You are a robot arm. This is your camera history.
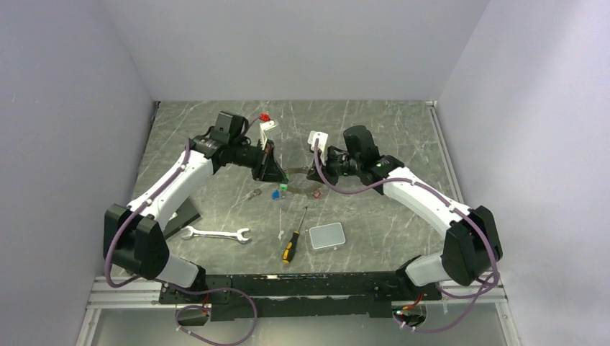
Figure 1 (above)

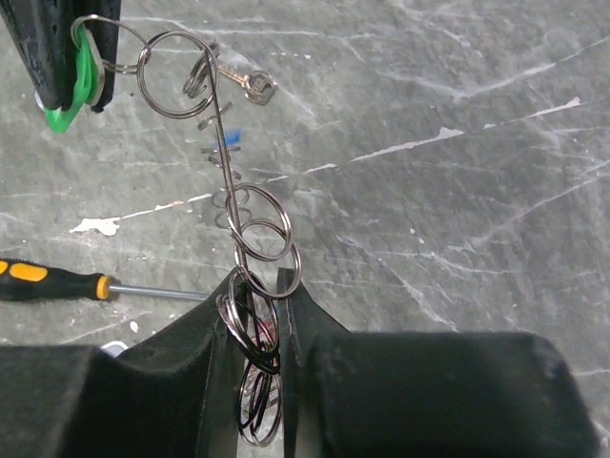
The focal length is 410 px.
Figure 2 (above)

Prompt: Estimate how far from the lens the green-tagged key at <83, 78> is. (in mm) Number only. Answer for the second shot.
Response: 102

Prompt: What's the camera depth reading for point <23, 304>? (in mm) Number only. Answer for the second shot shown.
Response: 297

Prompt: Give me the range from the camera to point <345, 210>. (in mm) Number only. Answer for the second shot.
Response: 335

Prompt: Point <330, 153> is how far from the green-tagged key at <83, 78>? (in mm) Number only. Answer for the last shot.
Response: 254

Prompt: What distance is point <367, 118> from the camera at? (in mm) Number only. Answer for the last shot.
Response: 353

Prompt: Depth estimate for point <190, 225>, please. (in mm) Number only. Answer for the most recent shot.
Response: 321

